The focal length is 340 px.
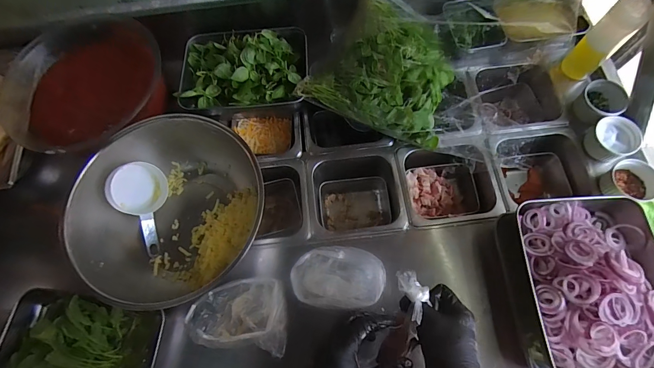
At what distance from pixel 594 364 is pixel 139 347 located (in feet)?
2.218

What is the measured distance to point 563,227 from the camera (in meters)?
0.507

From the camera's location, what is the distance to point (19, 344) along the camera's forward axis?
54.5cm

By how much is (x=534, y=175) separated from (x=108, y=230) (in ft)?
2.760

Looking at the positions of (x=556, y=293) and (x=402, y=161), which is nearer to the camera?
(x=556, y=293)

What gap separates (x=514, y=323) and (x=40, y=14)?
161.7cm

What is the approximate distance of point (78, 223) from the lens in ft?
1.782

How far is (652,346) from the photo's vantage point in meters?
0.451

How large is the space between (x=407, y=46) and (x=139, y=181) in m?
0.551

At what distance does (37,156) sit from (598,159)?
109.2cm

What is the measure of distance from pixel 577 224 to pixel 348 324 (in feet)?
1.211

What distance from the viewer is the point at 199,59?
0.730 m

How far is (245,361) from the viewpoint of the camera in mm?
1259

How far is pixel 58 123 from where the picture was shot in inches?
26.02

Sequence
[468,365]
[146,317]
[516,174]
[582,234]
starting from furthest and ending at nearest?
1. [516,174]
2. [146,317]
3. [582,234]
4. [468,365]

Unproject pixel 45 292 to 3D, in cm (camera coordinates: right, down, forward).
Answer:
(-49.1, 18.8, 58.9)

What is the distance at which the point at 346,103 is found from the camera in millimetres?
607

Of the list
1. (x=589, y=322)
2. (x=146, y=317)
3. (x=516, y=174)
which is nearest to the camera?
(x=589, y=322)

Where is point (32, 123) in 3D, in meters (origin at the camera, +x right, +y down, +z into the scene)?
(-0.566, -0.116, 0.649)

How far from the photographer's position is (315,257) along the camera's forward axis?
1.876 feet

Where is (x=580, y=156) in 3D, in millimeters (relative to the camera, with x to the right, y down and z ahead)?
(476, -52, 634)

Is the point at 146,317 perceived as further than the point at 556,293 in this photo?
Yes

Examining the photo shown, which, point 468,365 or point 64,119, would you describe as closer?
point 468,365
